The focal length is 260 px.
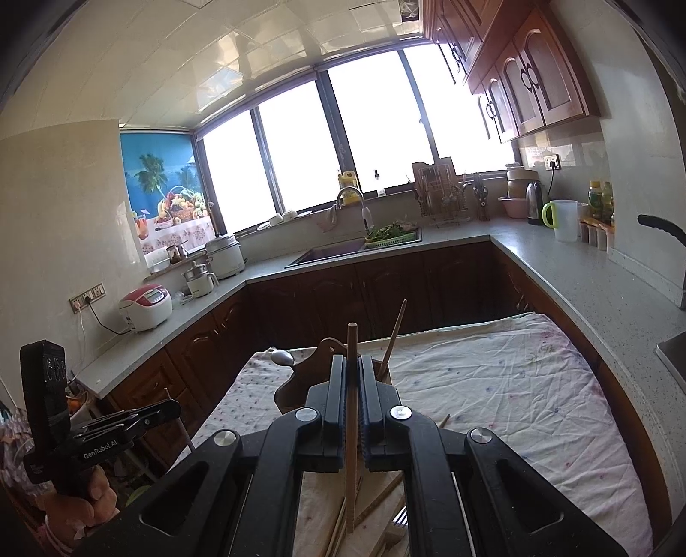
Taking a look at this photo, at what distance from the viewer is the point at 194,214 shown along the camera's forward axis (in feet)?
6.471

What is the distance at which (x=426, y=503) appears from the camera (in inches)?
1.71

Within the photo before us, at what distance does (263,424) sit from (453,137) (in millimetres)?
2008

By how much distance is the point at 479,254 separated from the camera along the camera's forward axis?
1.167 meters

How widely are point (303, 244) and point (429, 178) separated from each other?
3.427 ft

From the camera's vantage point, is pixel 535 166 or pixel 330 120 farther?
pixel 330 120

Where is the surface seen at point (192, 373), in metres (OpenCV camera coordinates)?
(-0.755, 0.386, 1.073)

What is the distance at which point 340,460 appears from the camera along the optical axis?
0.068 meters

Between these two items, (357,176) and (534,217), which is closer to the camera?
(534,217)

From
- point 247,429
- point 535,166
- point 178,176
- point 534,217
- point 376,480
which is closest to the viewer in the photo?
point 376,480

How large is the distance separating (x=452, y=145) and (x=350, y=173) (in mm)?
782

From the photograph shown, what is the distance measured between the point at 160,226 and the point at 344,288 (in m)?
1.522

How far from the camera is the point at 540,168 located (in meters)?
1.206

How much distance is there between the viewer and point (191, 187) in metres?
1.942

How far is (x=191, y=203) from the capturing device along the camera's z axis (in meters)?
1.931

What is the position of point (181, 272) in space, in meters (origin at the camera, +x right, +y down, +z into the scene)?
(-1.210, -0.157, 1.630)

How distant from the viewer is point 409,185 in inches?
67.73
